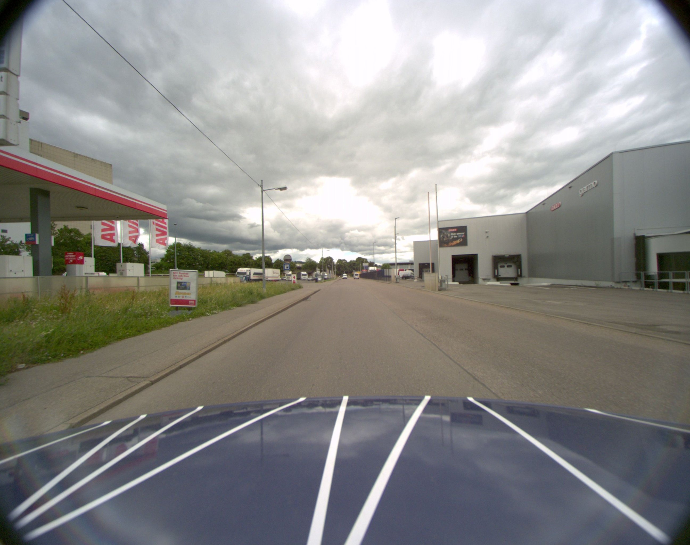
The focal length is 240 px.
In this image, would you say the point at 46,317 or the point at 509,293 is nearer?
the point at 46,317

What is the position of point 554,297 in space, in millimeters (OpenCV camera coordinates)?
(11772, 1235, 13717)

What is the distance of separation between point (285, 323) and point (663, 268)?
75.6ft

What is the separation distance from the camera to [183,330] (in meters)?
7.01

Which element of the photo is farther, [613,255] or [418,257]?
[418,257]

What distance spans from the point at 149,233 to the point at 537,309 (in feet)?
124

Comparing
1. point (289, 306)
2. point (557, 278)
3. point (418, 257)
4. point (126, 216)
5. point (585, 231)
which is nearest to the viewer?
point (289, 306)

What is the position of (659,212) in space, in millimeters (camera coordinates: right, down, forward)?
(20816, -4156, 16098)

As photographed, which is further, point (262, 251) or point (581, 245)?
point (581, 245)

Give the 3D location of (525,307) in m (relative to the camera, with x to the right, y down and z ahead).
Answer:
(7.47, 1.34, 10.11)

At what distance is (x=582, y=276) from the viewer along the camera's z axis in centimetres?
2081

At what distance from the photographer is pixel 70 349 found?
4704 mm

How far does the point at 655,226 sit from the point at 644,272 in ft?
10.4

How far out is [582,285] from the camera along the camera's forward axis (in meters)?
20.6

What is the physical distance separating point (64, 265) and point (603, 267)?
31.8m

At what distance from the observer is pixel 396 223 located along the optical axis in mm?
36034

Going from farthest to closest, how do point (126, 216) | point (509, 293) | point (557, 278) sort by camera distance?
point (557, 278)
point (509, 293)
point (126, 216)

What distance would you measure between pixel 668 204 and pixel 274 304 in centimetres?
2606

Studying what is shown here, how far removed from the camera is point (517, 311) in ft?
30.1

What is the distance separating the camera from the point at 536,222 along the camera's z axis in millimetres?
30252

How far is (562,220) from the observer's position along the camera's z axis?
79.1 feet

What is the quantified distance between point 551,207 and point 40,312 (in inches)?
1479

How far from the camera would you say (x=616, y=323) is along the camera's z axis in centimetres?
679
